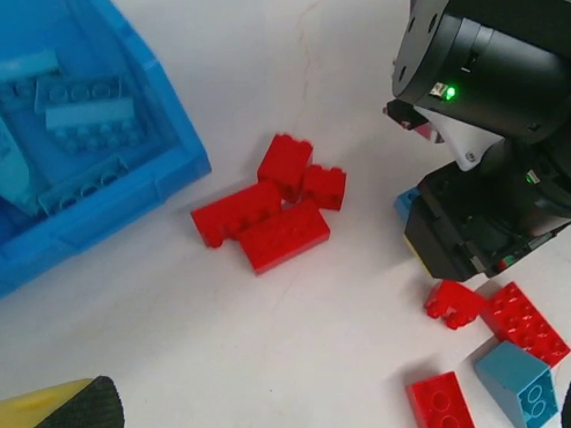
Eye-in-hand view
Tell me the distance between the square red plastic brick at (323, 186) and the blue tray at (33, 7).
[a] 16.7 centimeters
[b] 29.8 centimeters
[b]
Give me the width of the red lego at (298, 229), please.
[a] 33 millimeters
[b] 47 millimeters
[a]
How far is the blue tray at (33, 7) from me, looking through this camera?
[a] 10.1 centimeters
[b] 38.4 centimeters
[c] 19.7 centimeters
[b]
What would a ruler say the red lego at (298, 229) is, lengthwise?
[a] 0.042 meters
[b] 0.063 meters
[b]
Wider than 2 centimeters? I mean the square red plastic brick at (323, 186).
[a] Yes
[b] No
[a]
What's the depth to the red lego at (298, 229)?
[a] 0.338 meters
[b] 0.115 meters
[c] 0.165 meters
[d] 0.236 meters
[a]
